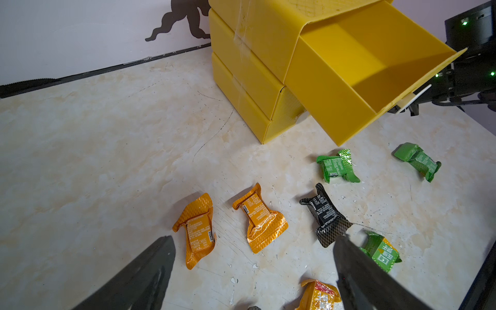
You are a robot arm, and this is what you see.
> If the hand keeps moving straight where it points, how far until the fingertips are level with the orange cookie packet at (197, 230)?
11.5cm
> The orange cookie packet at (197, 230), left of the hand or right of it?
left
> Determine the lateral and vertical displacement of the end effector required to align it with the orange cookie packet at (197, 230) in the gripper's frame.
left: 7.8cm, then down: 13.0cm
